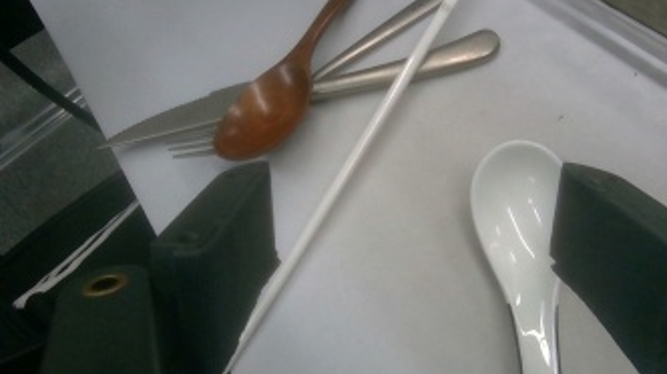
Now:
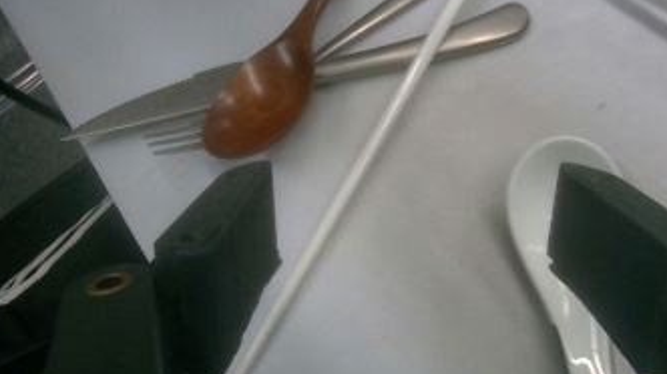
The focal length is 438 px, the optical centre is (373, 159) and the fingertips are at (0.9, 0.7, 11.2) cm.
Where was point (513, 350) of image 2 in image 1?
[472, 327]
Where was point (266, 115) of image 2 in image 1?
[268, 126]
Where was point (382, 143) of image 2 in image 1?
[368, 150]
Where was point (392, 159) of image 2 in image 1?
[376, 163]
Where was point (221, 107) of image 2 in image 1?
[231, 119]
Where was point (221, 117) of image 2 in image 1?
[230, 127]
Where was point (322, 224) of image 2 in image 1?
[312, 221]
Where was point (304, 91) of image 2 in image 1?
[301, 105]
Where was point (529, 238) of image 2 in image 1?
[489, 229]
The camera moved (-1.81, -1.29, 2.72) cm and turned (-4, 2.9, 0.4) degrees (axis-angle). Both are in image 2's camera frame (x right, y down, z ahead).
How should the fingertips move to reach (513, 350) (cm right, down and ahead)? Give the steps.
In image 1: (472, 327)
Lens distortion: small
With the camera's turn undone = (472, 327) rotated by (4, -2.9, -0.4) degrees = (448, 291)
Shift in x = 448 - 513 = -65 px
Pixels from centre = 448 - 373 = 75 px
Depth = (focal length * move right - pixels from centre * move ahead) / shift = (438 * (-1.81) - 75 * 2.72) / (-65) = (-792.78 - 204) / (-65) = -996.78 / (-65) = 15.3 cm
Right of the camera = (x - centre x) * depth / focal length = (513 - 373) * 15.3 / 438 = 4.9 cm
Down from the camera = (y - centre y) * depth / focal length = (350 - 159) * 15.3 / 438 = 6.7 cm
Offset = (right, down, depth) - fingertips = (4.9, 6.7, 15.3) - (0.9, 0.7, 11.2) = (4.0, 6.0, 4.1) cm
Between the fingers? no
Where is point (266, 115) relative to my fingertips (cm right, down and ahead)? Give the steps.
In image 1: (268, 126)
Lens distortion: small
With the camera's turn undone = (268, 126) rotated by (4, -2.9, -0.4) degrees = (243, 95)
Shift in x = 243 - 266 = -23 px
Pixels from centre = 243 - 373 = -130 px
Depth = (focal length * move right - pixels from centre * move ahead) / shift = (438 * (-1.81) - (-130) * 2.72) / (-23) = (-792.78 - (-353.6)) / (-23) = -439.18 / (-23) = 19.1 cm
Right of the camera = (x - centre x) * depth / focal length = (266 - 373) * 19.1 / 438 = -4.7 cm
Down from the camera = (y - centre y) * depth / focal length = (115 - 159) * 19.1 / 438 = -1.9 cm
Offset = (right, down, depth) - fingertips = (-4.7, -1.9, 19.1) - (0.9, 0.7, 11.2) = (-5.6, -2.6, 7.9) cm
Between the fingers? no
